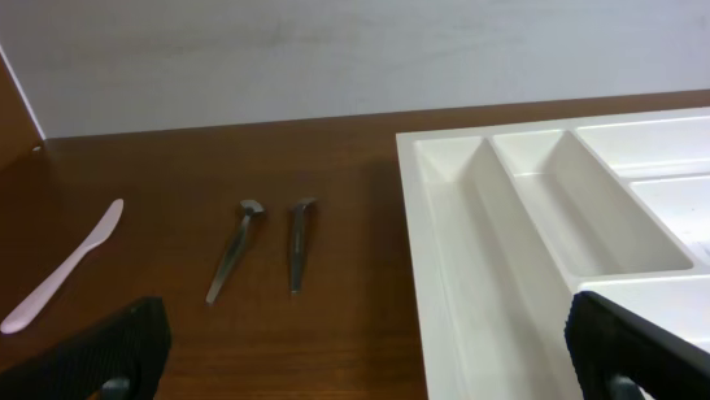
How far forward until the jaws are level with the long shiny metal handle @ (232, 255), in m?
I'd say 0.232 m.
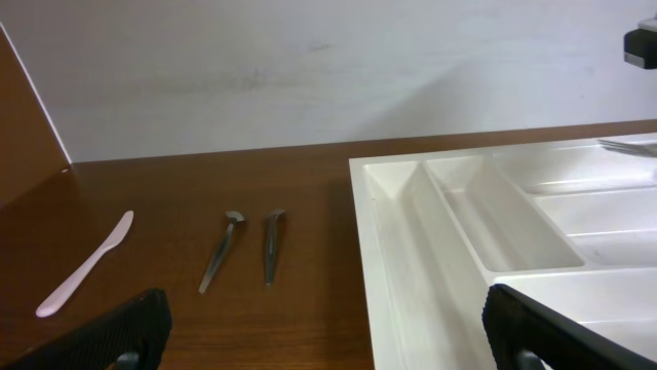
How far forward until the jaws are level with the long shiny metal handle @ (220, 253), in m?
I'd say 0.236 m.
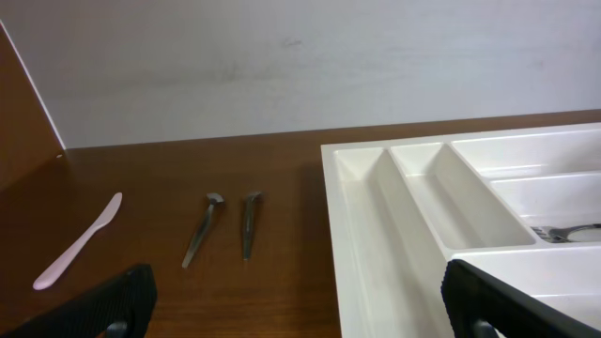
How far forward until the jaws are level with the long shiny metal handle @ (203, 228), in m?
I'd say 0.235 m.
